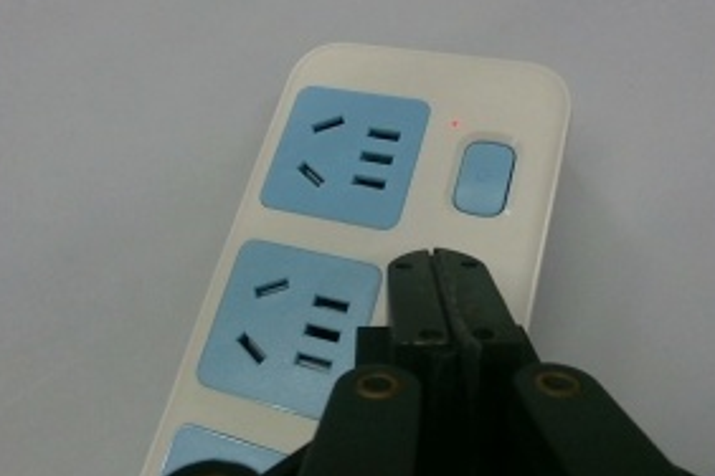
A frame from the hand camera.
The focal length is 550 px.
Before the grasp: does the small blue rocker switch fit within a 1 in grip aperture?
A. No
B. Yes
Answer: B
Give me the depth of the small blue rocker switch.
A. 11.3 in
B. 7.3 in
C. 3.1 in
D. 4.8 in
Answer: D
